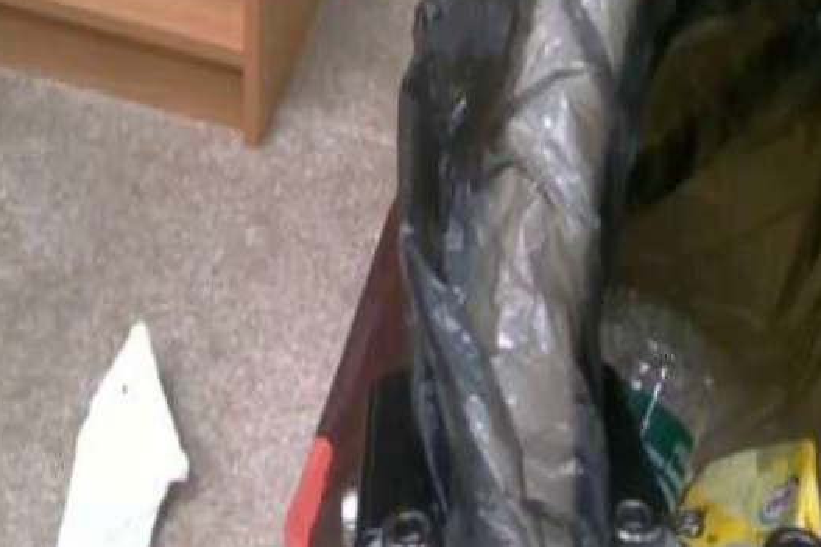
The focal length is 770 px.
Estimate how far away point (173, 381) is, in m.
0.54
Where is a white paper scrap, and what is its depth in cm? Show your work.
Location: (131, 458)
Endpoints: (77, 447), (187, 469)
Size in the image = √((187 - 77)² + (469 - 447)²) = 112 px
Physical size ≈ 6.7 cm
Depth = focal length × physical size / size in the image = 770 × 6.7 / 112 = 46.1 cm
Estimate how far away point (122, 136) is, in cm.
65.8
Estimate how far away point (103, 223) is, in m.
0.60
